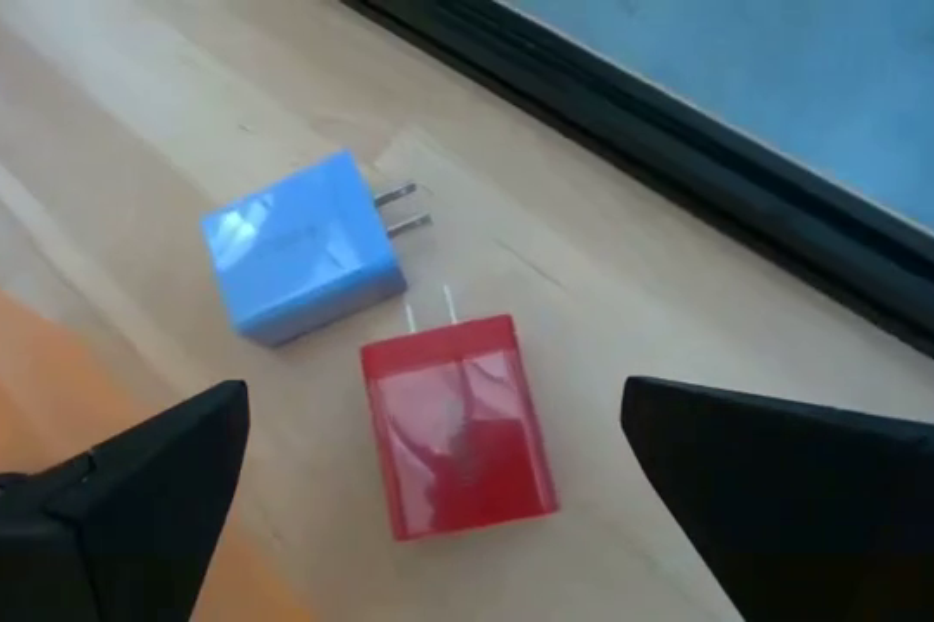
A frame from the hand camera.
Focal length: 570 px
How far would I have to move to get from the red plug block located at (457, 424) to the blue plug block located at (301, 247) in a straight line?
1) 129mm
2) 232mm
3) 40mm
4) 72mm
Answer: 4
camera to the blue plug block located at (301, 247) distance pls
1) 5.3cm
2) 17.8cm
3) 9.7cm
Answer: 2
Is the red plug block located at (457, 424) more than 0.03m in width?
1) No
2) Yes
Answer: 2
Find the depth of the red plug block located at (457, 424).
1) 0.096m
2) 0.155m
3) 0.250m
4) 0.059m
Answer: 2
